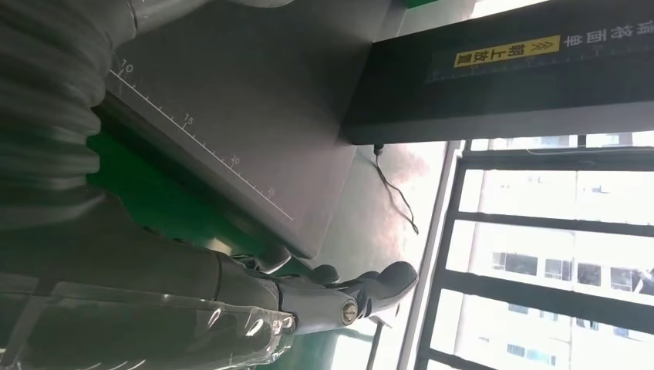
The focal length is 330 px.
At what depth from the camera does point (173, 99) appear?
0.22 m

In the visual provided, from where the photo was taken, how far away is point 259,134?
0.932 ft

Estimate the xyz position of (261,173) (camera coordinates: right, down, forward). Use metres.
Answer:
(-0.056, -0.014, 0.288)

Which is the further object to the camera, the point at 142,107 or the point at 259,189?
the point at 259,189

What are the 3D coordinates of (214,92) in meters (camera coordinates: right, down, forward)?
(-0.083, -0.072, 0.248)

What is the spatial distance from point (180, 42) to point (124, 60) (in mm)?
43

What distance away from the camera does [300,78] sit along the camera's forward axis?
32.4cm

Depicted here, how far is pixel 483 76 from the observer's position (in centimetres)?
30.1

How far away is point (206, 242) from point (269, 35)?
0.20 metres

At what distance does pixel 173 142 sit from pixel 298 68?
14.9 cm

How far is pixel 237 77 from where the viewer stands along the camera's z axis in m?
0.26

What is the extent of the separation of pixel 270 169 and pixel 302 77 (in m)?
0.10

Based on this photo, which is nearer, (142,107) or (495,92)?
(142,107)

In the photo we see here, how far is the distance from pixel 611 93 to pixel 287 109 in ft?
0.82

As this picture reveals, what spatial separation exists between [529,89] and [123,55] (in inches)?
11.68

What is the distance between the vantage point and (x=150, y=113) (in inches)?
8.33

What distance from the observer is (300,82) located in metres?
0.33

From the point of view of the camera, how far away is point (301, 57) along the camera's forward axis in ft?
1.06

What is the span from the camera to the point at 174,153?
0.753ft

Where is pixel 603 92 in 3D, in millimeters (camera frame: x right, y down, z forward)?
(199, -69, 236)

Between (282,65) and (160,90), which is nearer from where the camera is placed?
(160,90)
